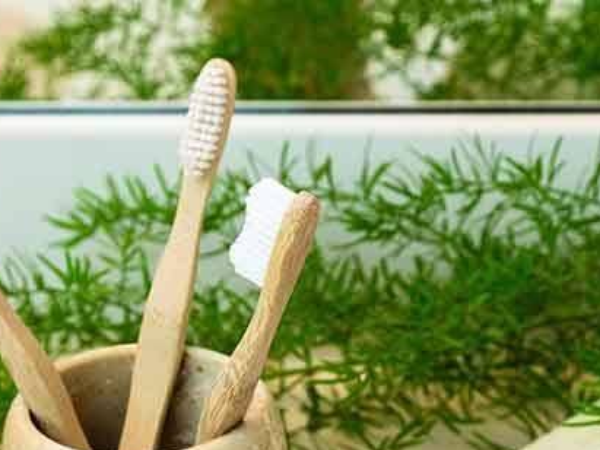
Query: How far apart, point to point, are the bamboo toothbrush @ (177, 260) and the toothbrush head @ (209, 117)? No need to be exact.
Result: Approx. 4 cm
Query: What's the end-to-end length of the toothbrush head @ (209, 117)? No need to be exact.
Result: Approx. 3 cm
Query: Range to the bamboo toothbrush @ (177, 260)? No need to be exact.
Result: Approx. 57 cm
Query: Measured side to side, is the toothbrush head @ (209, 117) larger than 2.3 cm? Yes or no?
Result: No
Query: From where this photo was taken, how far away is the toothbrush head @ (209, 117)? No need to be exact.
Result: Approx. 55 cm
